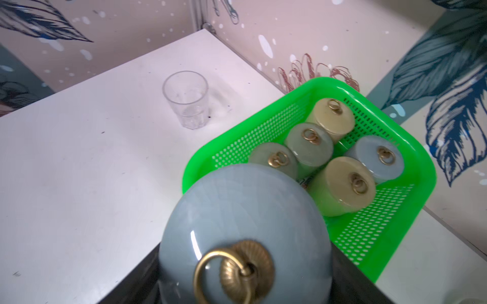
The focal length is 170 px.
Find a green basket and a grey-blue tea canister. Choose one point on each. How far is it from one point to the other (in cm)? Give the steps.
Green basket: pixel (367, 233), depth ≈ 25.8 cm
Grey-blue tea canister: pixel (246, 215), depth ≈ 7.4 cm
Difference in the image plane ≈ 20.7 cm
Depth difference = 25.8 - 7.4 = 18.4 cm
Straight-line distance = √(difference in the image plane² + depth difference²) = √(20.7² + 18.4²) = 27.7 cm
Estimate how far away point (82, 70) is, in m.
0.456
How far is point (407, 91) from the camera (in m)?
0.316
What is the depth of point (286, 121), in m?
0.360
